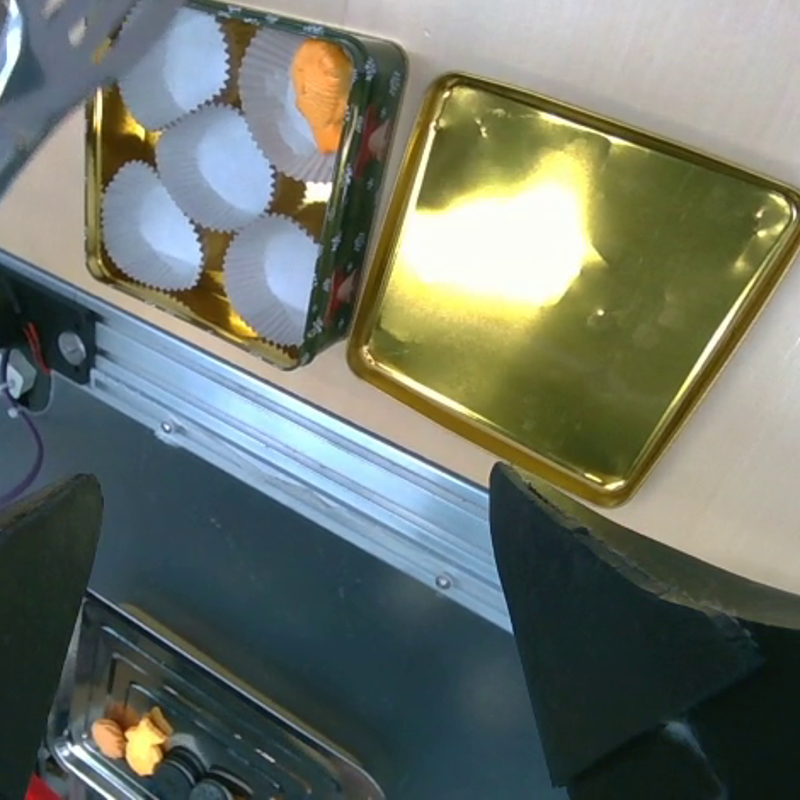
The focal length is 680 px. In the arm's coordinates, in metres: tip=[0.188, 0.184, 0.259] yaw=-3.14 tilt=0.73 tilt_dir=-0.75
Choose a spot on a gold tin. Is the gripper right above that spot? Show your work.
Gold tin: pixel (572, 271)
Where the gripper would land: (565, 278)
Offset right in the picture: about 0.003 m
Offset up in the picture: about 0.004 m
Picture right, in the arm's axes = (cos(yaw), sin(yaw)) = (cos(-3.14), sin(-3.14)) = (-1.000, -0.002)
Picture up, in the arm's axes = (-sin(yaw), cos(yaw)) = (0.002, -1.000)
Move = offset right * picture right + offset up * picture up = 0.003 * (-1.000, -0.002) + 0.004 * (0.002, -1.000) = (-0.003, -0.004) m
Goal = tip + move = (0.188, 0.184) + (-0.003, -0.004) = (0.185, 0.180) m
Distance to move = sqrt((-0.003)^2 + (-0.004)^2) = 0.005 m
Lined up (within 0.02 m)? 0.005 < 0.02, so yes
